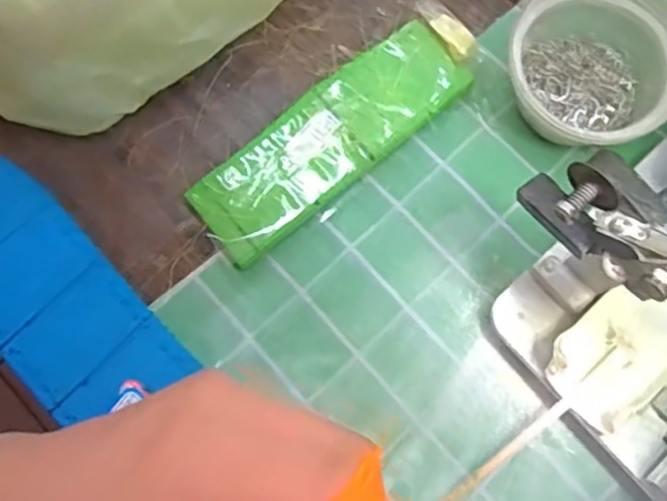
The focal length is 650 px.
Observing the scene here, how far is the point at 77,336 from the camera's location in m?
0.342

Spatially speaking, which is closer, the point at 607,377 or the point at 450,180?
the point at 607,377

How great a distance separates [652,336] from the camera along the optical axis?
1.135 ft

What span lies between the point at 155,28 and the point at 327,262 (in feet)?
0.512

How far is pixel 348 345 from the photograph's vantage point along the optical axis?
36.5 cm

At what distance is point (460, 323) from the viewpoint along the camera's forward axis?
366 mm

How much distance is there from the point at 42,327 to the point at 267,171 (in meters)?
0.143

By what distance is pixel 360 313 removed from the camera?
36.8cm

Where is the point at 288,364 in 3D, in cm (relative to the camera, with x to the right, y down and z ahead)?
(-2.4, 6.1, 36.0)

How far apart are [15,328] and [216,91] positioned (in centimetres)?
17.3

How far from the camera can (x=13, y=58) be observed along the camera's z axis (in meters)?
0.329

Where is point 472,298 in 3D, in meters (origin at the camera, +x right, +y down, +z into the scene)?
(0.079, 0.027, 0.370)

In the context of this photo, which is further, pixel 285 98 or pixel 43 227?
pixel 285 98

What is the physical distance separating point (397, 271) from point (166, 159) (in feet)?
0.496

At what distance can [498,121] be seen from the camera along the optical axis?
1.291ft

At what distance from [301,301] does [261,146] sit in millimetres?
91

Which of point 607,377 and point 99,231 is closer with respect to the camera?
point 607,377

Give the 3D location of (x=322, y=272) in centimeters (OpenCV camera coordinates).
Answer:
(-0.6, 1.2, 37.1)

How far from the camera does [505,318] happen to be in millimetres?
348

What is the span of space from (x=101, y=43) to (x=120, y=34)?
0.036 feet

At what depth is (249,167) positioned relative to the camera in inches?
14.64
